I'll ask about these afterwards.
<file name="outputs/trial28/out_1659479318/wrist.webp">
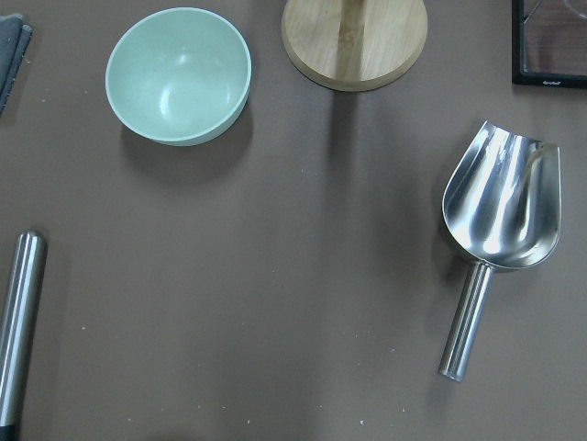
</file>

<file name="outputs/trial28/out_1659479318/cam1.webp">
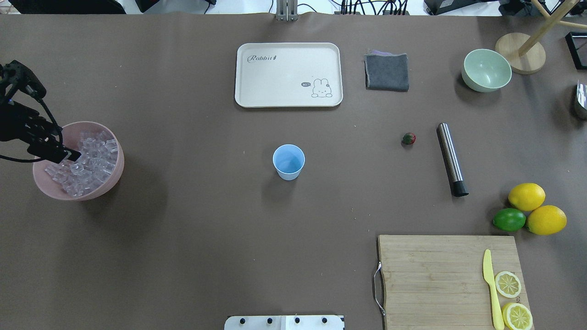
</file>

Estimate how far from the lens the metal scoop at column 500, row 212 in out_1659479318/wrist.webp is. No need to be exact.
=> Roughly 37 cm from the viewpoint.
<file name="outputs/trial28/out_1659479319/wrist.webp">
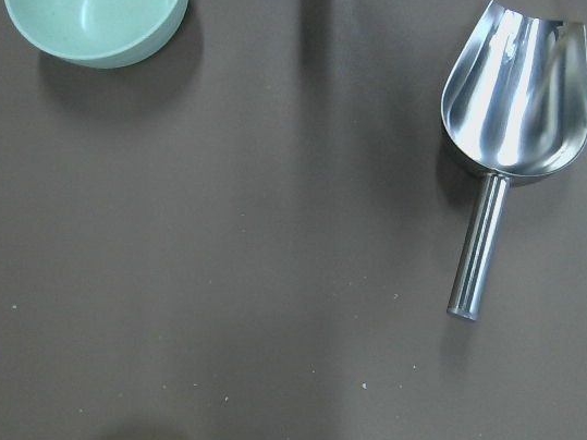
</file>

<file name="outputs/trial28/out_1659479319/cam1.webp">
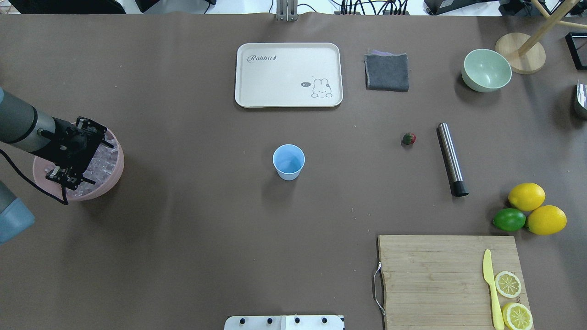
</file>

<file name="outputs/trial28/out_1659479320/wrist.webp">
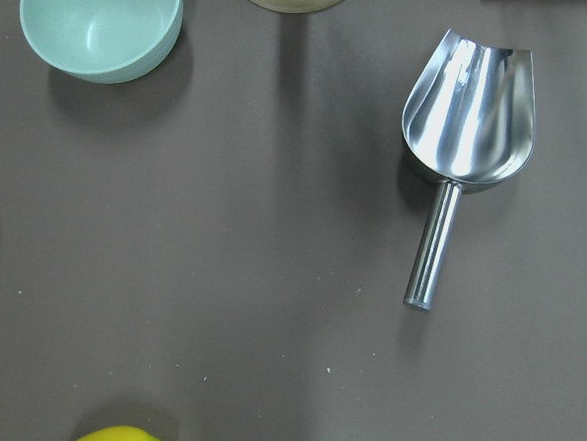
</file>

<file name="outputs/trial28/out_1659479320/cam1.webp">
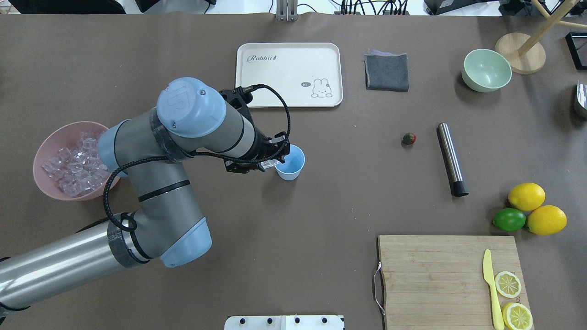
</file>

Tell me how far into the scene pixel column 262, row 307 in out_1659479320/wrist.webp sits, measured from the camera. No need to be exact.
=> 36 cm from the camera.
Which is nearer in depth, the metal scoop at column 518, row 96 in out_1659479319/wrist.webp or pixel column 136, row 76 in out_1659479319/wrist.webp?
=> The metal scoop at column 518, row 96 in out_1659479319/wrist.webp sits closer.
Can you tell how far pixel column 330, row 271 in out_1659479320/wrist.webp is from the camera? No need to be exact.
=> Pixel column 330, row 271 in out_1659479320/wrist.webp sits about 37 cm away.
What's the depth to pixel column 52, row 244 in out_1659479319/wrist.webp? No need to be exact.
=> 39 cm from the camera.
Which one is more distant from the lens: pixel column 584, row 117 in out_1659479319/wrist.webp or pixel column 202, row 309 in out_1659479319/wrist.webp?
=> Farther: pixel column 202, row 309 in out_1659479319/wrist.webp
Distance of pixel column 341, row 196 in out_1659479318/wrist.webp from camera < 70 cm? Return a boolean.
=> true
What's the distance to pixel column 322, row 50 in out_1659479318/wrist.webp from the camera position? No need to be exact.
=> It's roughly 43 cm from the lens.
